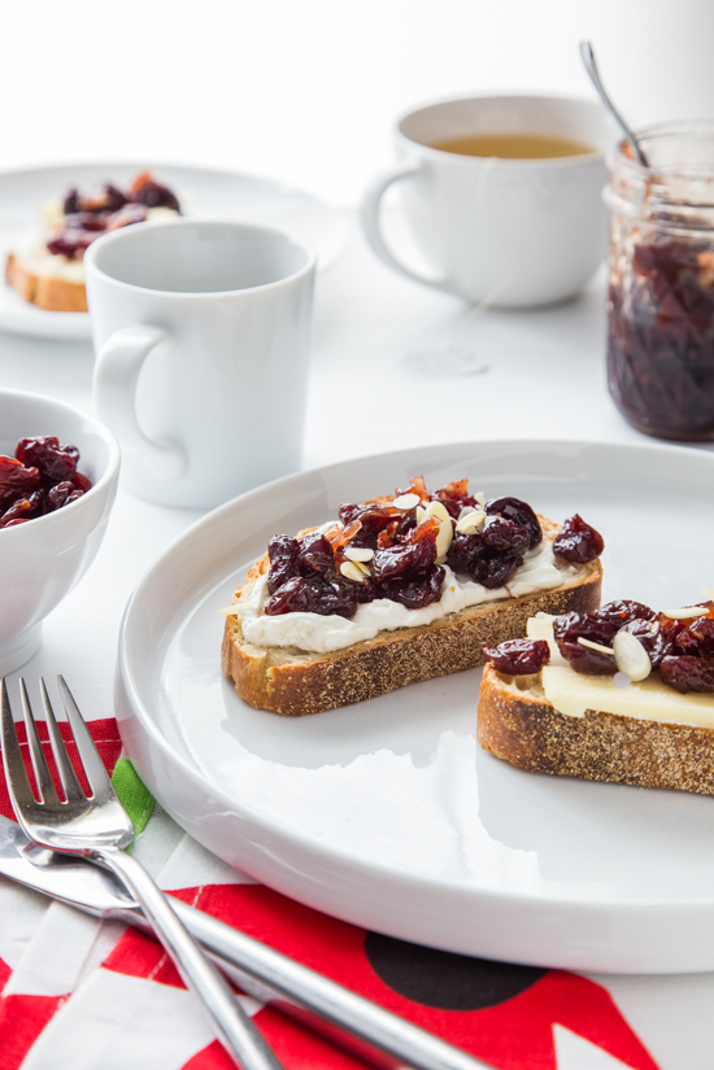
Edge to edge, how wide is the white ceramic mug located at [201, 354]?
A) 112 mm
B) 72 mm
B
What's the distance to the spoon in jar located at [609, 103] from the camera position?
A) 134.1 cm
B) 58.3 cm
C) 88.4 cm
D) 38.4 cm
B
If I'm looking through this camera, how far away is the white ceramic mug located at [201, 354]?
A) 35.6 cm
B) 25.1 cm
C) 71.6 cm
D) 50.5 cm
D
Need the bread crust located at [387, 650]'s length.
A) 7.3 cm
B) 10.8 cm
B
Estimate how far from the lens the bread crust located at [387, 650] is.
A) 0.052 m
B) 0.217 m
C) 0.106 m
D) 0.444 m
D
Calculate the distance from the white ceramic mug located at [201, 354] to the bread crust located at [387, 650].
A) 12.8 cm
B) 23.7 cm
A
